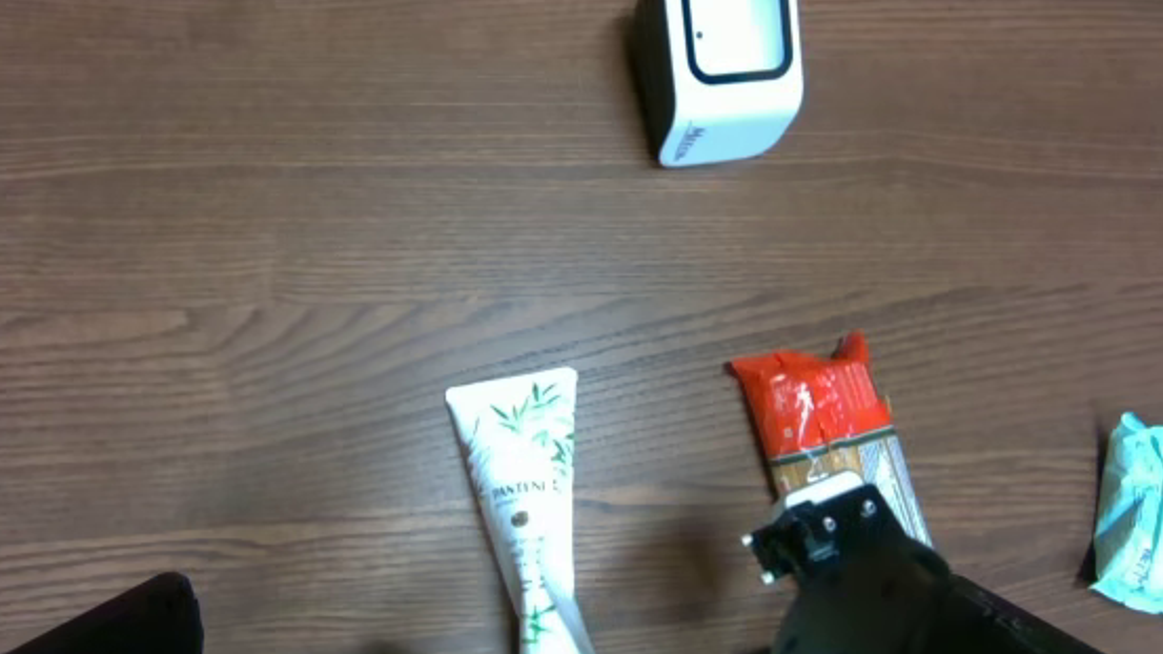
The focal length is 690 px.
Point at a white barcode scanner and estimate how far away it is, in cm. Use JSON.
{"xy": [716, 45], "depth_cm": 41.2}
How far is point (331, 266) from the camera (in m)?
0.411
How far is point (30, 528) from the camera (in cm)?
35.2
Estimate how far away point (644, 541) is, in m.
0.416
